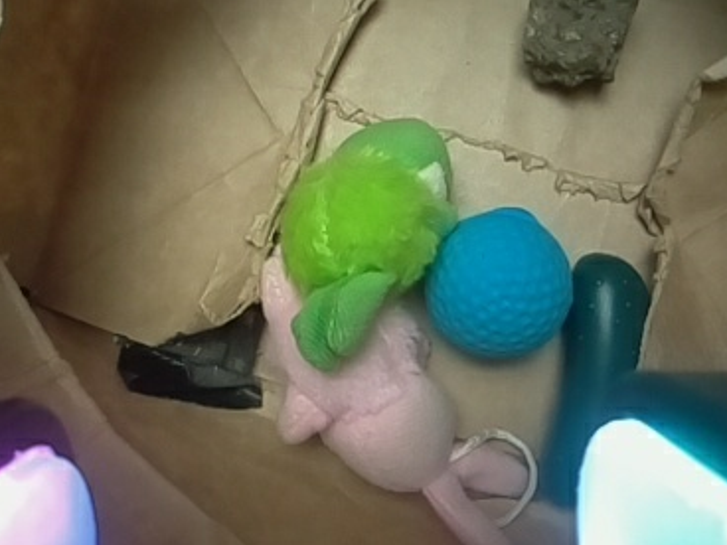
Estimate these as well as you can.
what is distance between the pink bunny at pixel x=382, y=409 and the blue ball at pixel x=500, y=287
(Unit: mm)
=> It's about 46 millimeters.
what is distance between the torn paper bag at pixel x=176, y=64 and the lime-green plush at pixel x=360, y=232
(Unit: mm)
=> It's about 108 millimeters.
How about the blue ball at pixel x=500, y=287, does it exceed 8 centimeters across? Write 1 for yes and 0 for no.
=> 0
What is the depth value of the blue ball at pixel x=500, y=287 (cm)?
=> 17.0 centimeters or so.
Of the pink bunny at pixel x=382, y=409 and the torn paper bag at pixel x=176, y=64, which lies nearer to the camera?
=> The pink bunny is in front.
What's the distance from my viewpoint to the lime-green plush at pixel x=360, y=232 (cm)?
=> Depth: 16.0 centimeters.
